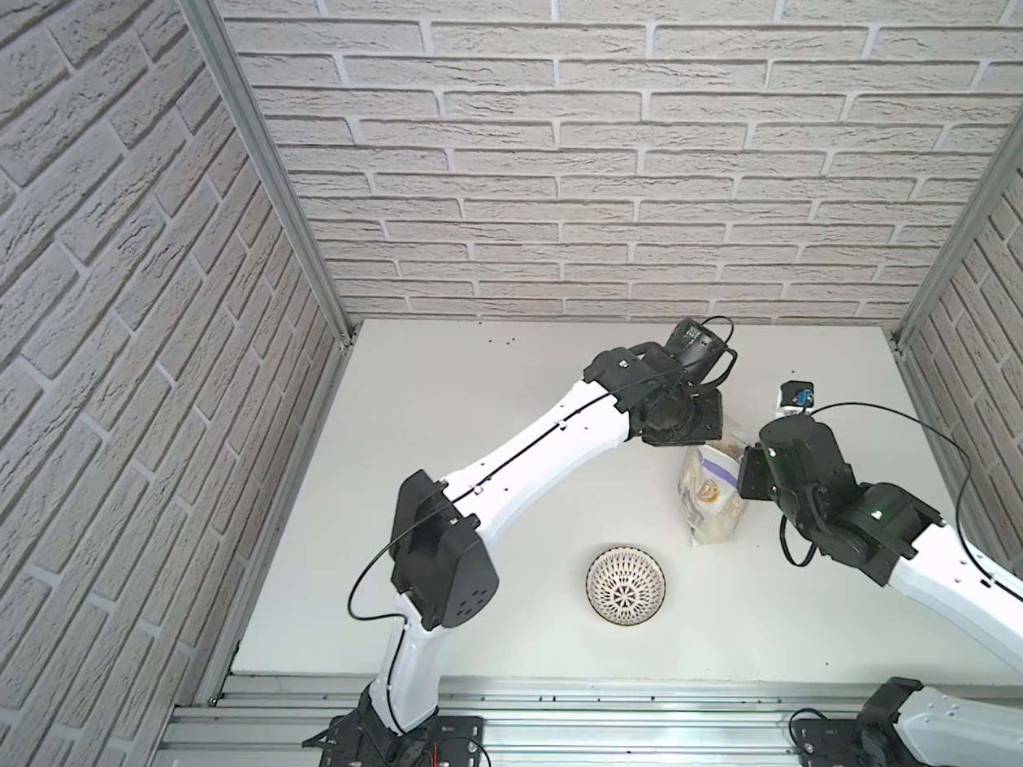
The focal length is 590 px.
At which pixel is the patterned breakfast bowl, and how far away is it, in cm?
(626, 585), 87.9 cm
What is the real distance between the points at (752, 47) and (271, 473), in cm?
101.1
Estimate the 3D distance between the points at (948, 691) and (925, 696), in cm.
2.7
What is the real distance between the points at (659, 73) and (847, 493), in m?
0.653
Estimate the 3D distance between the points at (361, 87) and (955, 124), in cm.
92.0
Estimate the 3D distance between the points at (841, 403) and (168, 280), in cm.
84.1
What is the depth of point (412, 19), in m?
0.810
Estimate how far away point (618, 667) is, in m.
0.818
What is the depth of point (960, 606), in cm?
48.2
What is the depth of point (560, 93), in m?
0.886
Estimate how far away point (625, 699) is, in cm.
81.3
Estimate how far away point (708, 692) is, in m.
1.122
